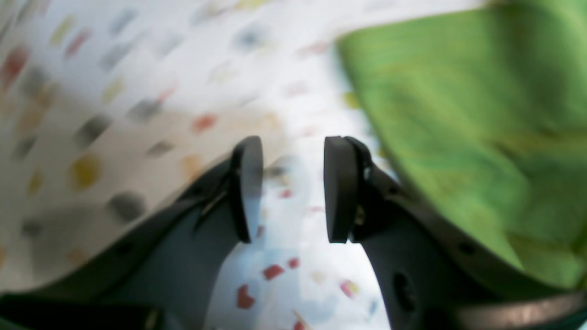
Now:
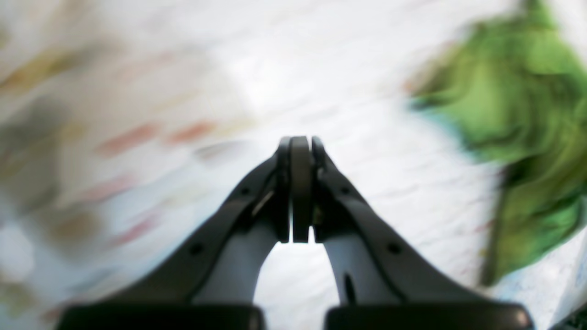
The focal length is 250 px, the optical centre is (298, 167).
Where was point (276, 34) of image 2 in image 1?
out of view
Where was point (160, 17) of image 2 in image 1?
out of view
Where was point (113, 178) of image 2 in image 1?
[300, 79]
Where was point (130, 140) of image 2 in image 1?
[310, 50]
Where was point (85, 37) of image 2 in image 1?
out of view
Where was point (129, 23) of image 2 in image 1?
out of view
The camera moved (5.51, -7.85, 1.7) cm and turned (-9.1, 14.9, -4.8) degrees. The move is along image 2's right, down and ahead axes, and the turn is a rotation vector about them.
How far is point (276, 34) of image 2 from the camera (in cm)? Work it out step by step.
Same point in image 1: out of view, so can't triangulate
Depth ≈ 14.1 cm
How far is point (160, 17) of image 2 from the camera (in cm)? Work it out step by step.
Same point in image 1: out of view, so can't triangulate
Depth ≈ 11.4 cm
